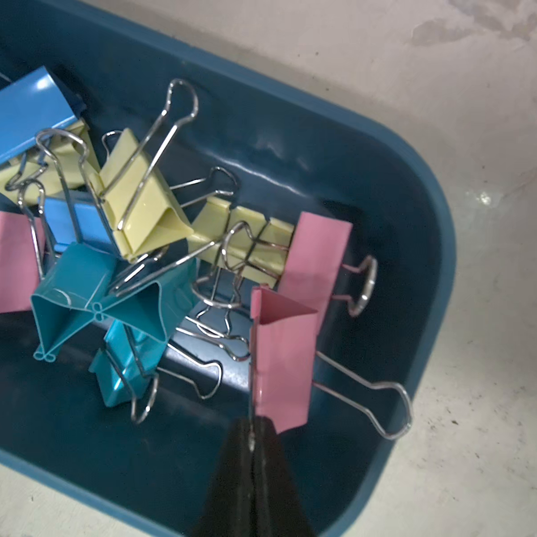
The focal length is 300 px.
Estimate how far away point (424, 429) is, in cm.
17.2
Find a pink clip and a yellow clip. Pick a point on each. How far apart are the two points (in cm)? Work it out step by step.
Pink clip: at (12, 267), depth ~ 16.2 cm
Yellow clip: at (155, 226), depth ~ 13.7 cm
Offset in the image plane ~ 8.7 cm
Depth offset = 16.2 - 13.7 = 2.5 cm
Distance = sqrt(offset in the image plane**2 + depth offset**2) = sqrt(8.7**2 + 2.5**2) = 9.1 cm
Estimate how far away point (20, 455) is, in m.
0.117
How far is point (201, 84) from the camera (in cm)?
12.3
